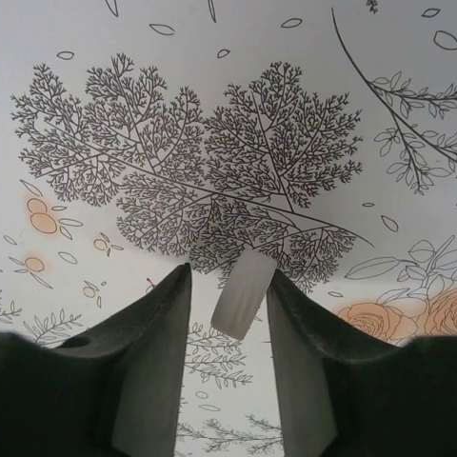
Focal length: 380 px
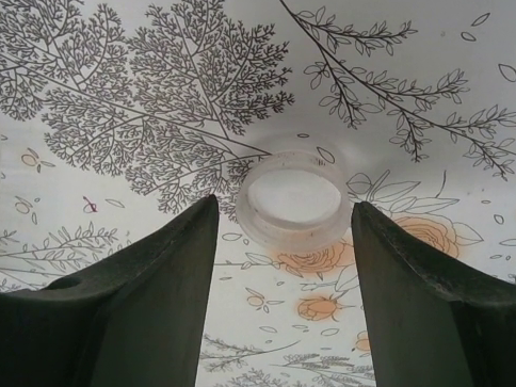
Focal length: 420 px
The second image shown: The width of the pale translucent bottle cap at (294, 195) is 4.2 centimetres.
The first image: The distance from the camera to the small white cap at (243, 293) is 13.2 centimetres.
